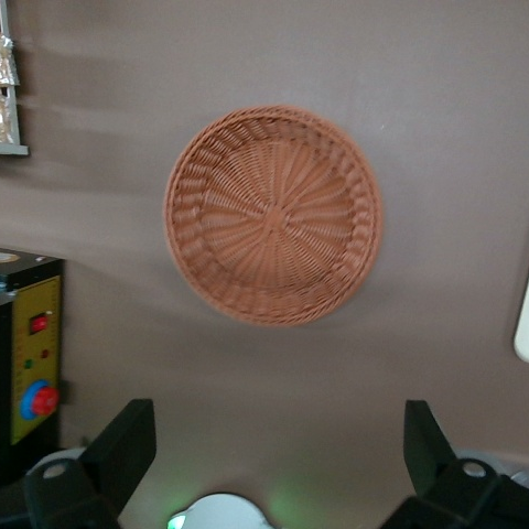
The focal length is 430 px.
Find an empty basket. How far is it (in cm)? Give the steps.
Position in the image: (273, 215)
Opposite edges: (163, 216), (381, 216)
Apparent size = 381 - 163 = 218 px
True size ≈ 29.1 cm
Distance = focal length × true size / apparent size = 430 × 29.1 / 218 = 57.4 cm
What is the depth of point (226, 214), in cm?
61.5
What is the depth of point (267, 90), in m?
0.585
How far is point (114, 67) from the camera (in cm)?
59.0
